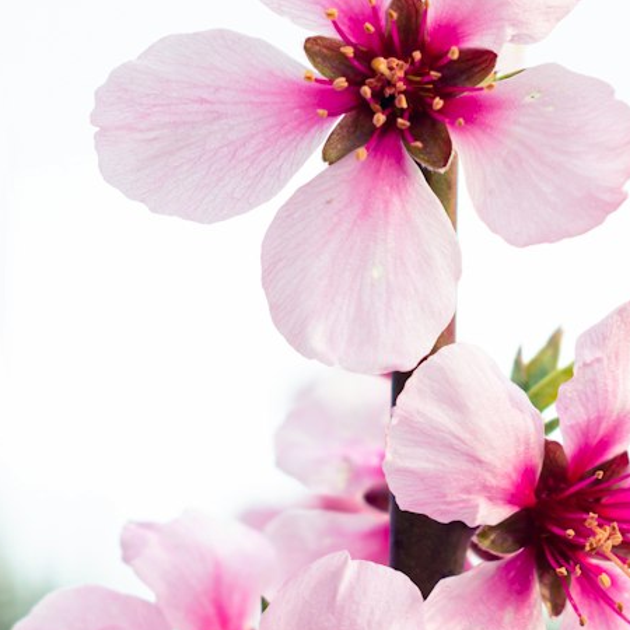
- Give your best guess for how wide the pink petal at pixel [207, 125] is. Give it in centimeters. Just the number.
= 1.4
